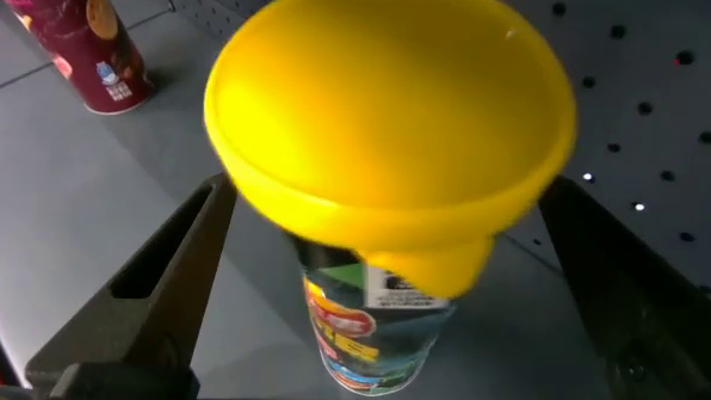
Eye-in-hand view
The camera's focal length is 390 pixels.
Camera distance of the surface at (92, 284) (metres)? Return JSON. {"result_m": 0.271}
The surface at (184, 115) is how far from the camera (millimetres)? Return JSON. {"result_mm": 368}
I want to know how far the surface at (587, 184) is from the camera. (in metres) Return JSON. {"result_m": 0.206}
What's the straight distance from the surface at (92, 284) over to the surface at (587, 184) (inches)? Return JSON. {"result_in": 12.5}
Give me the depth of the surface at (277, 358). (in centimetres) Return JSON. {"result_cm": 24.2}
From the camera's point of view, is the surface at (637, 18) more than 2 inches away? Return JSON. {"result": true}
